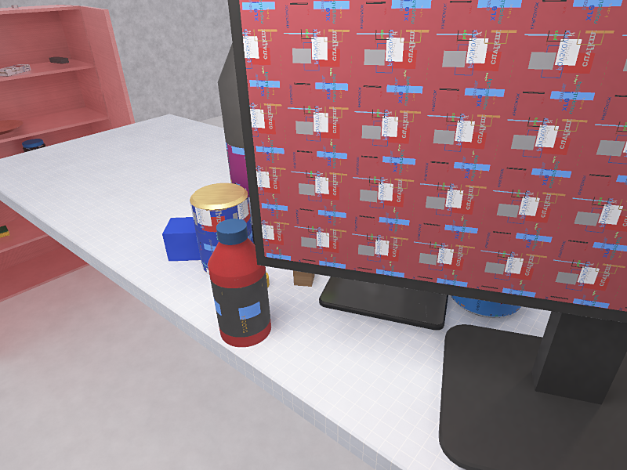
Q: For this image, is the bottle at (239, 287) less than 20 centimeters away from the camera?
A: No.
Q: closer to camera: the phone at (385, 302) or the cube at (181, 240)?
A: The phone.
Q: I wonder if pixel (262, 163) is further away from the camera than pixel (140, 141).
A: No.
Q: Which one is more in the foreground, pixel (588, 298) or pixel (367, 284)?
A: Pixel (588, 298).
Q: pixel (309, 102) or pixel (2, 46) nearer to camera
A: Pixel (309, 102).
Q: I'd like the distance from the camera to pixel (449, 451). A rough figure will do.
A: 36 centimeters.
